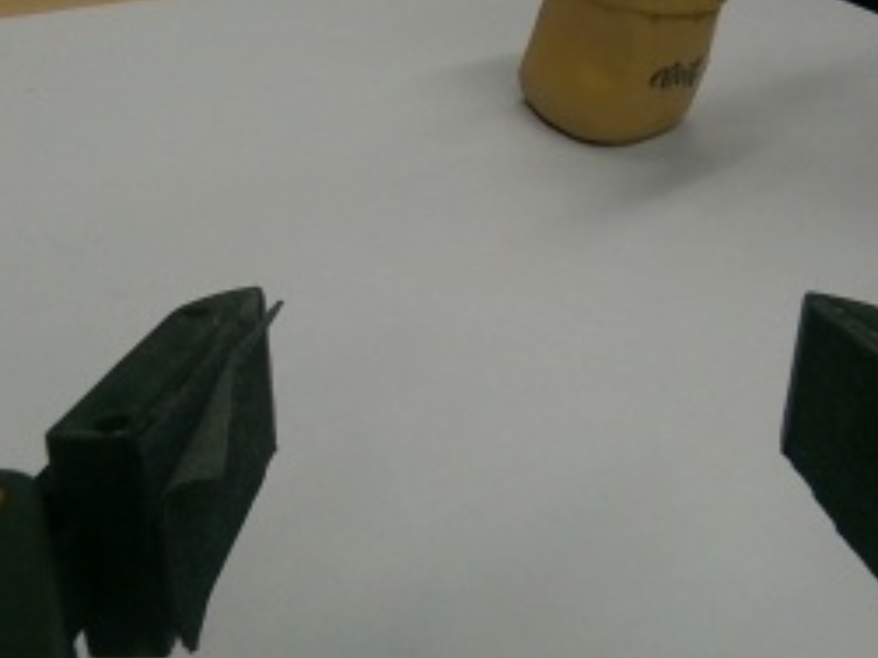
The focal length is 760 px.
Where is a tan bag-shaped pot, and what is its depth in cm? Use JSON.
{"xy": [620, 33], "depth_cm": 30.8}
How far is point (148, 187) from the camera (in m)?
0.27
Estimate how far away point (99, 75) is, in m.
0.33
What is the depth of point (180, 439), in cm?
7.2
